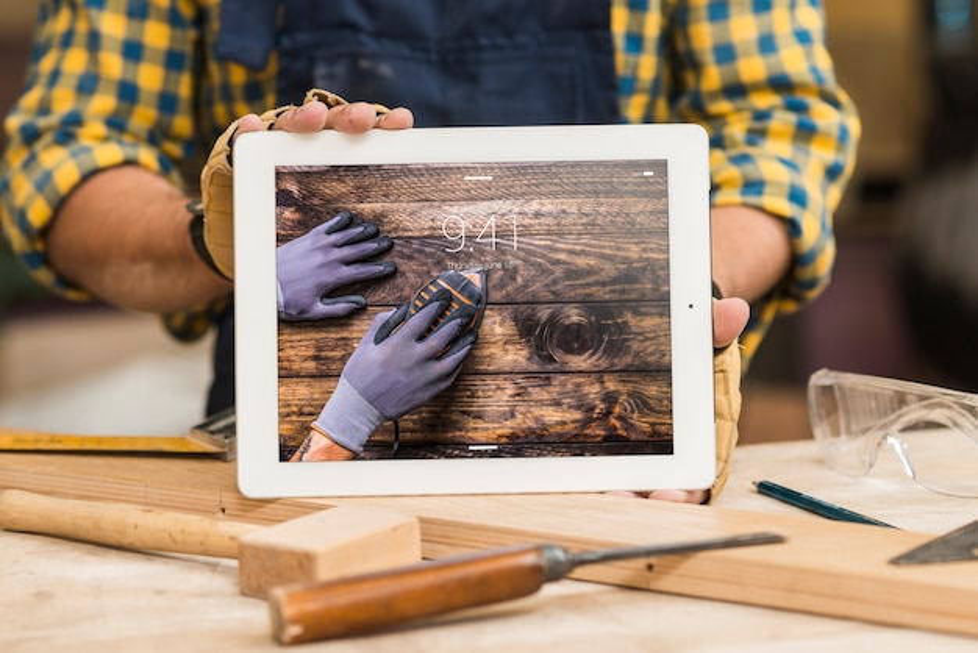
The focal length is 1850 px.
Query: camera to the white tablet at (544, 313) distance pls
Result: 0.947 m
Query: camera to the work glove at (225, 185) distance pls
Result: 1.007 m
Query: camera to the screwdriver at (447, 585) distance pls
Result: 0.800 m
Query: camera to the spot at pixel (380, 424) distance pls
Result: 0.942 m
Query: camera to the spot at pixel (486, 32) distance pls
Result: 1.266 m
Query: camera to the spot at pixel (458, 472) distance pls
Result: 0.947 m
